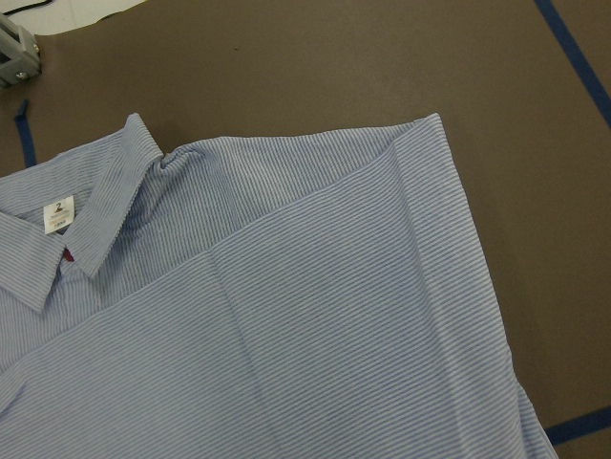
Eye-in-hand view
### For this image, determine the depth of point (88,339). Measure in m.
0.304 m.

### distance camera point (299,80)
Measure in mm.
327 mm.

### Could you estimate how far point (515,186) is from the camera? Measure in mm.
284 mm.

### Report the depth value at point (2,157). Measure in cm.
35.5 cm.

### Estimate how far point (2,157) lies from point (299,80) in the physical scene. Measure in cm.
24.7 cm.

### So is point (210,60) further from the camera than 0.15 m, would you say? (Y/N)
Y.

